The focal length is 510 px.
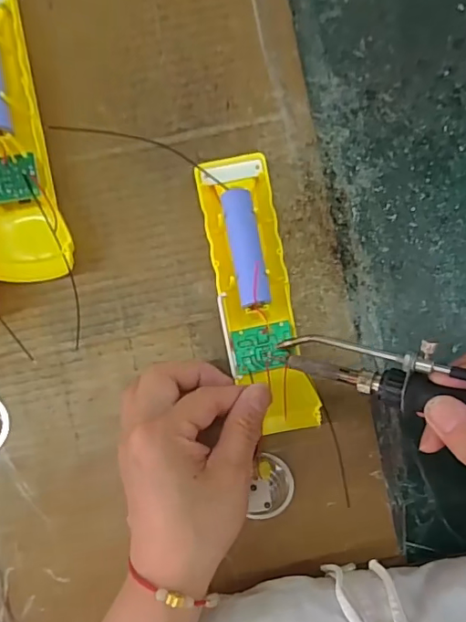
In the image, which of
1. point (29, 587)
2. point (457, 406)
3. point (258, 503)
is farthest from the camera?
point (29, 587)

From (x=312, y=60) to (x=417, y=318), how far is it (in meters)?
0.163

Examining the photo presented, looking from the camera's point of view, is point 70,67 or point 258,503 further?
point 70,67

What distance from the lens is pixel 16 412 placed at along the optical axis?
0.330 m

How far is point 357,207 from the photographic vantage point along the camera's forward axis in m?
0.327

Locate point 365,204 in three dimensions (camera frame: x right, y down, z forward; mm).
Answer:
(84, -62, 327)

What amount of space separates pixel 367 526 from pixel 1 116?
0.313 meters

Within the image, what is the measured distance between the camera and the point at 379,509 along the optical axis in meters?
0.298

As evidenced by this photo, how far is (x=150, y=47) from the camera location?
13.47 inches

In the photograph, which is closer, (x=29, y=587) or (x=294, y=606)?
(x=294, y=606)

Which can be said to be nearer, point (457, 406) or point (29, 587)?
point (457, 406)

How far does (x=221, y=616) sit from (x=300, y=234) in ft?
0.743

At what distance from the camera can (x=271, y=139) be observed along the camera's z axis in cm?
33.1

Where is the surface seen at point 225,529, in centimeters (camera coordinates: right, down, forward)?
(-0.4, 10.9, 23.9)

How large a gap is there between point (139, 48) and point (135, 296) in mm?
139

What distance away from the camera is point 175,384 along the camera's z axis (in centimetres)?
28.5

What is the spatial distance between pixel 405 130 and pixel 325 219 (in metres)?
0.072

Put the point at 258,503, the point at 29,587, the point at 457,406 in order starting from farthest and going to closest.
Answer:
the point at 29,587, the point at 258,503, the point at 457,406

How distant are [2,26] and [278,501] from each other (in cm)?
30.9

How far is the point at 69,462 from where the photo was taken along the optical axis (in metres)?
0.324

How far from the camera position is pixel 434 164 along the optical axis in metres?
0.323

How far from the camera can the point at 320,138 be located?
1.083ft

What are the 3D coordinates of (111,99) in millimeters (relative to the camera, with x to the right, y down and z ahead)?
(-66, -116, 344)
